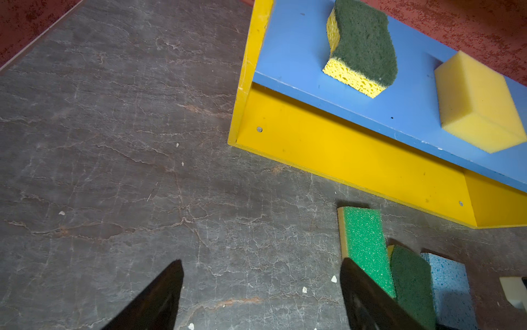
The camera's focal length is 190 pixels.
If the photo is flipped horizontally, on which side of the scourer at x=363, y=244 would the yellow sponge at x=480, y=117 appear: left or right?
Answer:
left
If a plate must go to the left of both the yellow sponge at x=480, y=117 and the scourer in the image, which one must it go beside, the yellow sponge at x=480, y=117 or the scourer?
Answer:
the scourer
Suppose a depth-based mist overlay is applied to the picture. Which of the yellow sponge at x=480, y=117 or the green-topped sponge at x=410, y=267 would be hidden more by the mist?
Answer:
the green-topped sponge
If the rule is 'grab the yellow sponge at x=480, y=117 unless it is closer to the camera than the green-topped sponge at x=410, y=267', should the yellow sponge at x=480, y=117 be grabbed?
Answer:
no
